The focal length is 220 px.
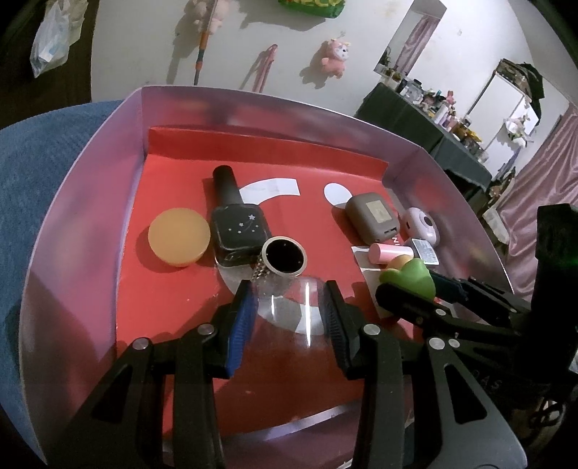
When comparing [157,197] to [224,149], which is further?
[224,149]

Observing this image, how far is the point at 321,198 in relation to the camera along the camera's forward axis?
20.3 centimetres

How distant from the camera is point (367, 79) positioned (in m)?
1.195

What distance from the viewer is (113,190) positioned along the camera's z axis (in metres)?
0.101

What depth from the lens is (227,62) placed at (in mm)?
936

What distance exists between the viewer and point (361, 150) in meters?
0.223

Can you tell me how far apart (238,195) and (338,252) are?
8.8cm

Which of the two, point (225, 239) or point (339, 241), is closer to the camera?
point (225, 239)

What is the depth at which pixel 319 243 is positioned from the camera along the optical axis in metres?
0.171

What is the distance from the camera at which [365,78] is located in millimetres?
1182

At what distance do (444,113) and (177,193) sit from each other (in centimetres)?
163.0

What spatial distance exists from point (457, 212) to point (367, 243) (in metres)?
0.129

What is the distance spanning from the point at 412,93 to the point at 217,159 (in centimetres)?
155.5

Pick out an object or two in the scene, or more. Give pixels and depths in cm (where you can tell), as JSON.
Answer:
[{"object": "green toy", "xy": [410, 276], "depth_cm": 13.6}, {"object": "lilac-walled box", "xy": [90, 217]}, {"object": "orange disc", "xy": [179, 236], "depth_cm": 11.6}]

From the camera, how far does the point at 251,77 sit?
3.466 ft

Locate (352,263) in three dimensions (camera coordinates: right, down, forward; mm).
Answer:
(52, 26, 170)

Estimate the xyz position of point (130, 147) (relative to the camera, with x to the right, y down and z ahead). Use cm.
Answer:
(-11.0, -5.8, 12.1)

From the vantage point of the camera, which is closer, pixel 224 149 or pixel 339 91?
pixel 224 149
